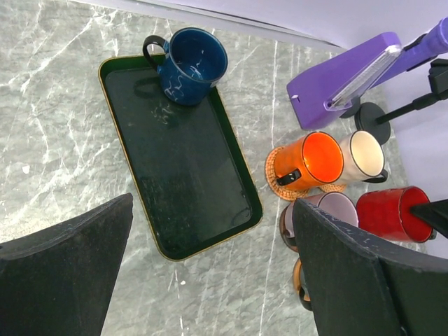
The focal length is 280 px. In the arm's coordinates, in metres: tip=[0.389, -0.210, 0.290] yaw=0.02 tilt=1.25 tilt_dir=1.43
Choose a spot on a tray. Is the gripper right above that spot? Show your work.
Tray: at (198, 194)
Where the gripper would land: (135, 237)
Offset right in the image ≈ 0.088 m
Offset up in the image ≈ 0.071 m
Image right, in the arm's axes = (cos(yaw), sin(yaw)) = (cos(0.02), sin(0.02)) = (1.000, 0.020)
Image up, in the arm's axes = (-sin(yaw), cos(yaw)) = (-0.020, 1.000)
Move = offset right × image right + offset up × image up = 0.088 × (1.000, 0.020) + 0.071 × (-0.020, 1.000) = (0.087, 0.073) m
New position = tip + move = (0.389, -0.210) + (0.087, 0.073) = (0.476, -0.137) m
Distance to move = √(0.087² + 0.073²) = 0.114 m
Lined up (within 0.02 m)? 0.114 ≥ 0.02, so no
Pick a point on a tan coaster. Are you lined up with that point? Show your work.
Tan coaster: at (288, 195)
Where the gripper would land: (135, 237)
Offset right in the image ≈ 0.260 m
Offset up in the image ≈ 0.088 m
Image right, in the arm's axes = (cos(yaw), sin(yaw)) = (cos(0.02), sin(0.02)) = (1.000, 0.020)
Image up, in the arm's axes = (-sin(yaw), cos(yaw)) = (-0.020, 1.000)
Move = offset right × image right + offset up × image up = 0.260 × (1.000, 0.020) + 0.088 × (-0.020, 1.000) = (0.258, 0.093) m
New position = tip + move = (0.389, -0.210) + (0.258, 0.093) = (0.647, -0.117) m
Distance to move = √(0.258² + 0.093²) = 0.274 m
Lined up (within 0.02 m)? 0.274 ≥ 0.02, so no
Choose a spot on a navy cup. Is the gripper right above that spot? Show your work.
Navy cup: at (193, 66)
Where the gripper would land: (135, 237)
Offset right in the image ≈ 0.057 m
Offset up in the image ≈ 0.280 m
Image right, in the arm's axes = (cos(yaw), sin(yaw)) = (cos(0.02), sin(0.02)) = (1.000, 0.020)
Image up, in the arm's axes = (-sin(yaw), cos(yaw)) = (-0.020, 1.000)
Move = offset right × image right + offset up × image up = 0.057 × (1.000, 0.020) + 0.280 × (-0.020, 1.000) = (0.051, 0.281) m
New position = tip + move = (0.389, -0.210) + (0.051, 0.281) = (0.440, 0.071) m
Distance to move = √(0.051² + 0.281²) = 0.286 m
Lined up (within 0.02 m)? 0.286 ≥ 0.02, so no
